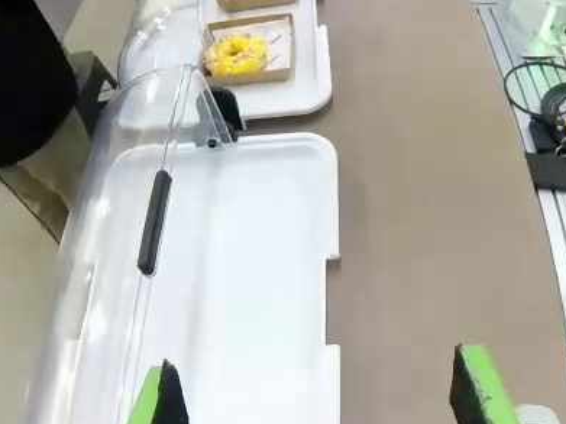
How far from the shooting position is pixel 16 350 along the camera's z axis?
154.9 cm

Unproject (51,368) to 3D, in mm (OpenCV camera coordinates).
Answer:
(-204, 138, 419)

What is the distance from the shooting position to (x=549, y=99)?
848 mm

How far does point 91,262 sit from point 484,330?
15.71 inches

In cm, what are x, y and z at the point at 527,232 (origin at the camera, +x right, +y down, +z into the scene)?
(28.7, 2.4, 57.0)

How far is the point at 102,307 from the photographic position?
40.6cm

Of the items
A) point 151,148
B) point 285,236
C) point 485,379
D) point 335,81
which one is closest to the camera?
point 485,379

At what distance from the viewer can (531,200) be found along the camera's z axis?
592 millimetres

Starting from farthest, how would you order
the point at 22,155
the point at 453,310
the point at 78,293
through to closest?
the point at 22,155, the point at 453,310, the point at 78,293

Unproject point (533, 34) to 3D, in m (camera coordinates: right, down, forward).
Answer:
(0.499, -0.353, 0.922)

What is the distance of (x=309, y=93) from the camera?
2.321ft

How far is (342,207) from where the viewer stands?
0.623 metres

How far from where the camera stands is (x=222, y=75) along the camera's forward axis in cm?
73.4

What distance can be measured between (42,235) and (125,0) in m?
1.372

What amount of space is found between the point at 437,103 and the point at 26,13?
69.3 centimetres

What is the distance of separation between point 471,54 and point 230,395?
59.0 cm

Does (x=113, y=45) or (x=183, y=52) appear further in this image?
(x=113, y=45)

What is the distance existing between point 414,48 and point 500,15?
39.7 centimetres

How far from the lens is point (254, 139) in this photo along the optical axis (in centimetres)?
66.3

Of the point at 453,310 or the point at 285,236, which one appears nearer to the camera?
the point at 453,310

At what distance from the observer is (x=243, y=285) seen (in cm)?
58.0

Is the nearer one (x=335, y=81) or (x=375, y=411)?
(x=375, y=411)

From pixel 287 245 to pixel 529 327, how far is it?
0.286m
